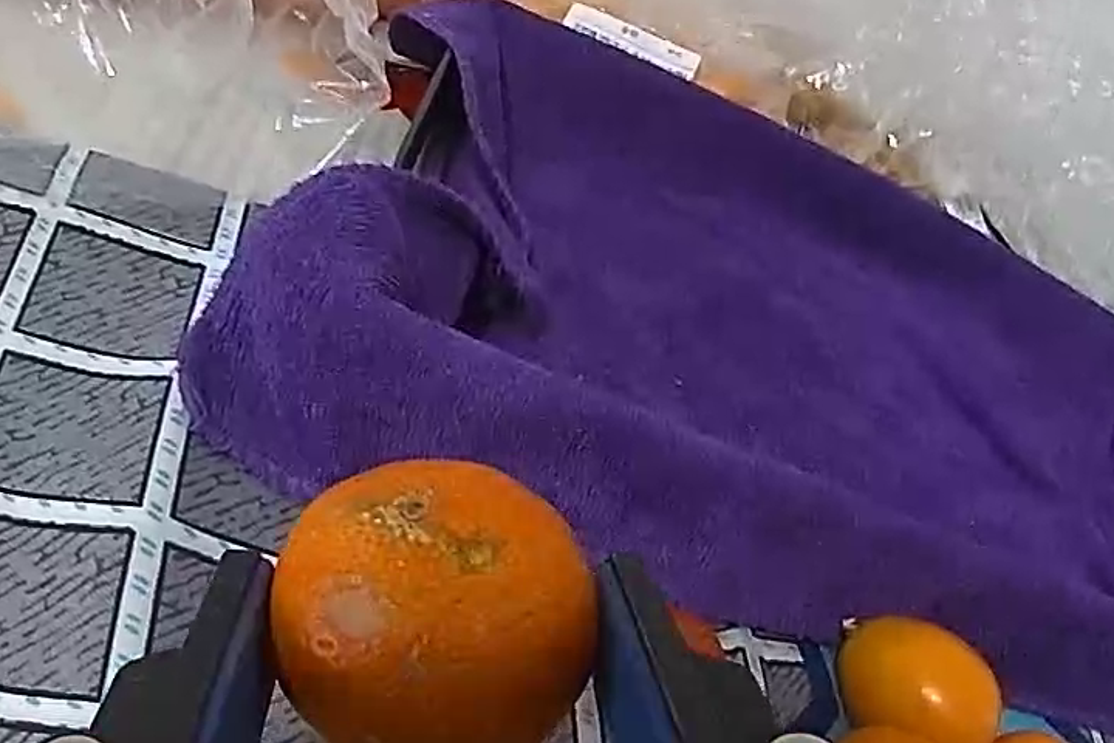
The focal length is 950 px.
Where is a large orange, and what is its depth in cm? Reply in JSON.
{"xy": [435, 616], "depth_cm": 10.0}
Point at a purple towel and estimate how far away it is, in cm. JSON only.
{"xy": [698, 330], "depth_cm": 27.0}
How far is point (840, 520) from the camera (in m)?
0.180
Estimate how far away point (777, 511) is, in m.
0.179
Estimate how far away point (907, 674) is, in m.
0.171
